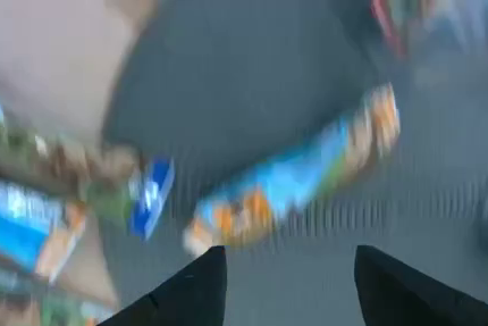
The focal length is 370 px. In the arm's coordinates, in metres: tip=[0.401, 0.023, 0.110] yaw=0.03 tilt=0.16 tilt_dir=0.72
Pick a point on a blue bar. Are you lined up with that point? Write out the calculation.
Blue bar: at (295, 184)
Where the gripper would land: (264, 194)
Offset right in the picture ~ 0.016 m
Offset up in the picture ~ 0.005 m
Picture right, in the arm's axes = (cos(yaw), sin(yaw)) = (cos(0.03), sin(0.03)) = (1.000, 0.030)
Picture up, in the arm's axes = (-sin(yaw), cos(yaw)) = (-0.030, 1.000)
Move = offset right * picture right + offset up * picture up = 0.016 * (1.000, 0.030) + 0.005 * (-0.030, 1.000) = (0.016, 0.005) m
Goal = tip + move = (0.401, 0.023) + (0.016, 0.005) = (0.417, 0.028) m
Distance to move = sqrt(0.016**2 + 0.005**2) = 0.017 m
Lined up (within 0.02 m)? 0.017 < 0.02, so yes
